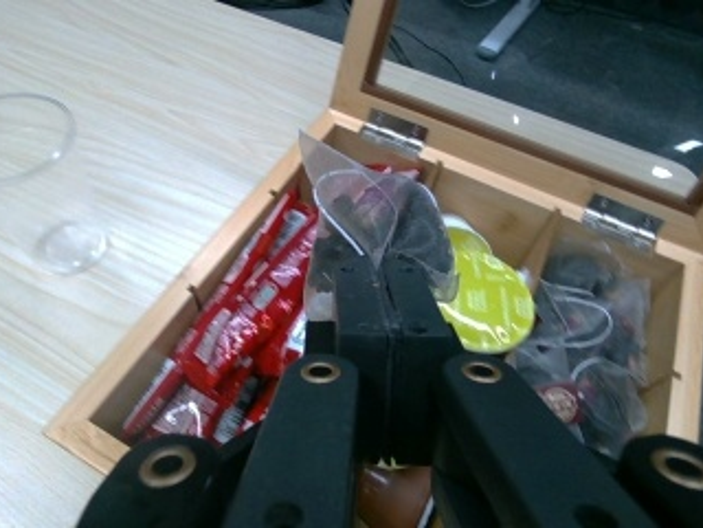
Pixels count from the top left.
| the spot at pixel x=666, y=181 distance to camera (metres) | 0.279 |
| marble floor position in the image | not in frame |
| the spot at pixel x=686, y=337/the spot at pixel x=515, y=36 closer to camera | spot at pixel x=686, y=337 |
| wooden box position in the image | x=220, y=258 |
